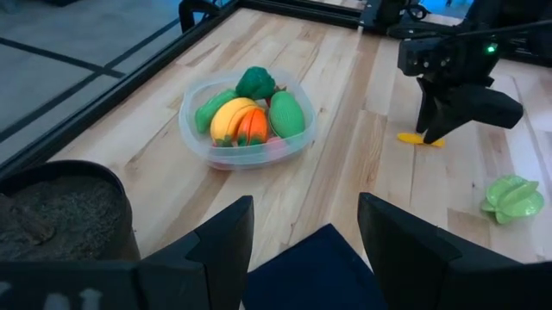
<question>please estimate depth for the spot at [34, 134]</question>
<answer>159.2 cm, roughly.</answer>
<question>Which has the larger depth value, the spot at [290, 43] or the spot at [72, 84]?</question>
<answer>The spot at [72, 84], by depth.</answer>
<question>What's the camera depth reading for the spot at [246, 220]?</question>
<answer>That's 8.8 cm.</answer>
<question>I'd like to know which is nearer the camera: the spot at [33, 53] or the spot at [411, 42].</question>
<answer>The spot at [411, 42] is the nearer one.</answer>
